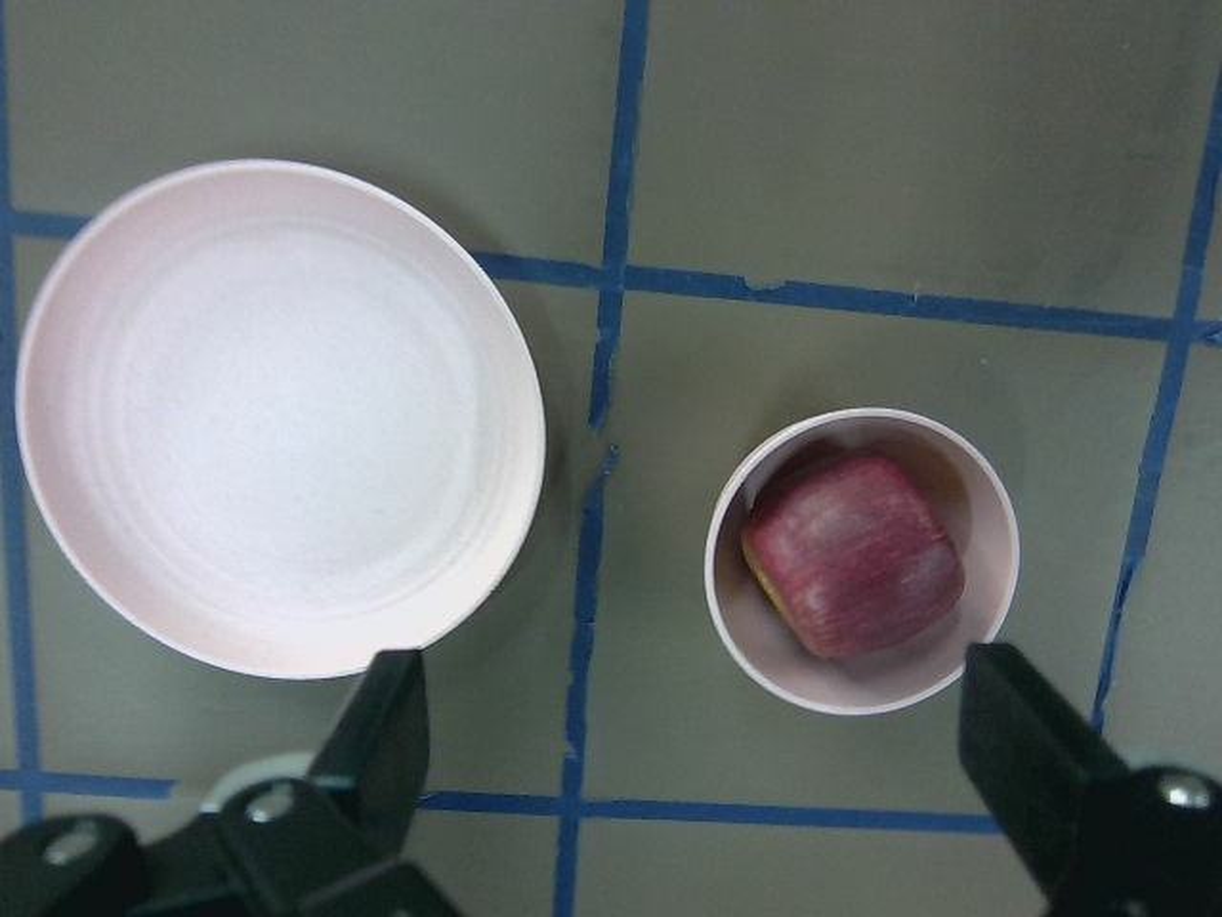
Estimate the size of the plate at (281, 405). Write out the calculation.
True size ~ 19.7 cm
Edge pixels: (18, 419), (543, 419)
Size in pixels = 543 - 18 = 525 px
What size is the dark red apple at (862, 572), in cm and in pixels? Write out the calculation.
True size ~ 7.2 cm
Edge pixels: (800, 469), (903, 639)
Size in pixels = sqrt((903 - 800)**2 + (639 - 469)**2) = 199 px
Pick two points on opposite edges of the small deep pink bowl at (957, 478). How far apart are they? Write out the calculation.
True size ~ 11.8 cm
Edge pixels: (862, 409), (862, 713)
Size in pixels = 713 - 409 = 304 px
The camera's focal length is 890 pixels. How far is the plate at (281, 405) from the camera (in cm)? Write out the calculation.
Distance = focal length * true size / size in pixels = 890 * 19.7 / 525 = 33.4 cm
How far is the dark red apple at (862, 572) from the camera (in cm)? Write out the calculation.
Distance = focal length * true size / size in pixels = 890 * 7.2 / 199 = 32.2 cm
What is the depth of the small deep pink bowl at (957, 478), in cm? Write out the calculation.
Distance = focal length * true size / size in pixels = 890 * 11.8 / 304 = 34.5 cm
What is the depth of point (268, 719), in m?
0.392
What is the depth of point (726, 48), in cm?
34.8
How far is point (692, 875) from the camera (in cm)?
41.6
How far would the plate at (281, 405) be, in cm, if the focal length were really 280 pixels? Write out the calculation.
Distance = focal length * true size / size in pixels = 280 * 19.7 / 525 = 10.5 cm
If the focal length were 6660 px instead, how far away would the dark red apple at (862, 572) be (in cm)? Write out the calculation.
Distance = focal length * true size / size in pixels = 6660 * 7.2 / 199 = 241.0 cm
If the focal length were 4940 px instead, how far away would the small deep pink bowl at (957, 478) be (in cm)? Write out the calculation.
Distance = focal length * true size / size in pixels = 4940 * 11.8 / 304 = 191.8 cm
